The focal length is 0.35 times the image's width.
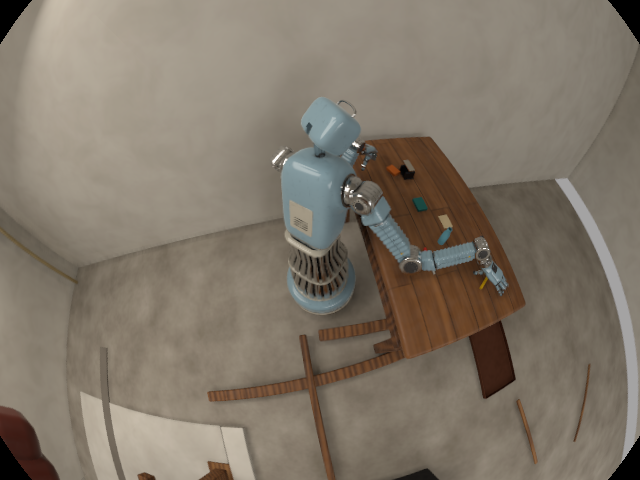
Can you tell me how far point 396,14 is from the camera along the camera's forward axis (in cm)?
68.8

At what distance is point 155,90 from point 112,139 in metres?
0.490

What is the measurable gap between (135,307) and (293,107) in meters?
2.267

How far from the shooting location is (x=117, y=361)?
1.359 m

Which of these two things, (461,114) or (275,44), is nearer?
(275,44)

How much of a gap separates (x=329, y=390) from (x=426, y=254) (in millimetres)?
1142

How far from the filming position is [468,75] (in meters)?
0.988

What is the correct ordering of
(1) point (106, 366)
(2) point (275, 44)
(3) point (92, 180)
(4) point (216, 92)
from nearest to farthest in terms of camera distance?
(2) point (275, 44) < (4) point (216, 92) < (3) point (92, 180) < (1) point (106, 366)

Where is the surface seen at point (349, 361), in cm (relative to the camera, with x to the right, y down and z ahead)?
(20.4, 83.9, 139.9)

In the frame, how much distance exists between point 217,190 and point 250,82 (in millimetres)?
875

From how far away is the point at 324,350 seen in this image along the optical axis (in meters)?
1.451

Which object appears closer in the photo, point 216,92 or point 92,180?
point 216,92

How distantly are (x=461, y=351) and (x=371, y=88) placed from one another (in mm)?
1908

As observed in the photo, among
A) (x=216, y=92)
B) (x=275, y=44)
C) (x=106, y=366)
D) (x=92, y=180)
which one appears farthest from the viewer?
(x=106, y=366)

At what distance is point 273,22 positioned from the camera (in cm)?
69.1

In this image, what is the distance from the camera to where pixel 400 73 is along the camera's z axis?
3.317 ft

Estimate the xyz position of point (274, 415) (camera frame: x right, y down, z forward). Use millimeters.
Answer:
(-317, 1221, 1220)

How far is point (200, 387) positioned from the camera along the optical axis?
1.314 metres

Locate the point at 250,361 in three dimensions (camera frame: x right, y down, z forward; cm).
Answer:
(-50.5, 88.3, 142.8)

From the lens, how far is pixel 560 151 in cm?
161.9

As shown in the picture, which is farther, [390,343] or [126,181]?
[126,181]

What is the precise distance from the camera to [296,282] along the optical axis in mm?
1298

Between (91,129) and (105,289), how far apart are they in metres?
1.929
